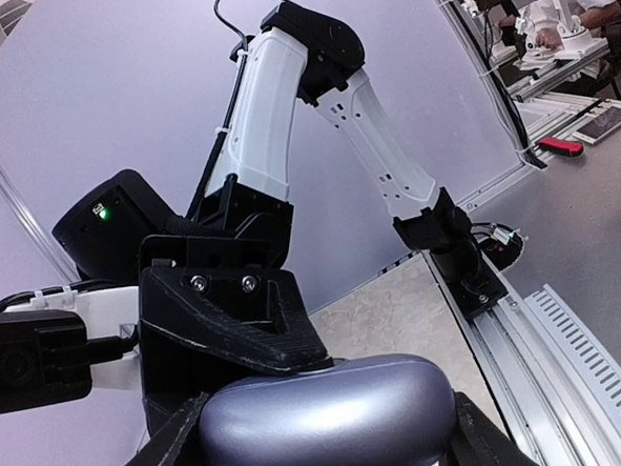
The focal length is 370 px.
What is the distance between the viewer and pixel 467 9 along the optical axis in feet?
1.798

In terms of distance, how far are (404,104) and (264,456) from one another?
2.209 feet

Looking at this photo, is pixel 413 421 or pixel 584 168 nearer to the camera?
pixel 413 421

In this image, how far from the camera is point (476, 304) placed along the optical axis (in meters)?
0.458

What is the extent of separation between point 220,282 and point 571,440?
334 millimetres

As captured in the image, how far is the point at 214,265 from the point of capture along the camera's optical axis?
0.168 metres

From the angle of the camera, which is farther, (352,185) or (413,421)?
(352,185)

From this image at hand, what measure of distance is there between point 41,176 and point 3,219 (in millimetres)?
148

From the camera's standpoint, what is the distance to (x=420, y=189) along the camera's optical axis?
0.445 metres

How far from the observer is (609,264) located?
355mm

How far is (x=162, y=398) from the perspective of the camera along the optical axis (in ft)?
0.429

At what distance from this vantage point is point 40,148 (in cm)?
68.9

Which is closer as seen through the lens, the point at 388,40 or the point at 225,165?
the point at 225,165

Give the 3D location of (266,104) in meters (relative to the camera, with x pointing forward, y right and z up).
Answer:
(0.311, -0.039, 0.112)

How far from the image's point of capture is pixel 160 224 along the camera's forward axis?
0.225m

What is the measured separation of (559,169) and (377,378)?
26.75 inches

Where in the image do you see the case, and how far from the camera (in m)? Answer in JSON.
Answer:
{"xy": [330, 416], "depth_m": 0.073}

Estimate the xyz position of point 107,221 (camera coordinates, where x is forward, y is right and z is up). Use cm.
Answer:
(19.9, -12.1, 0.7)
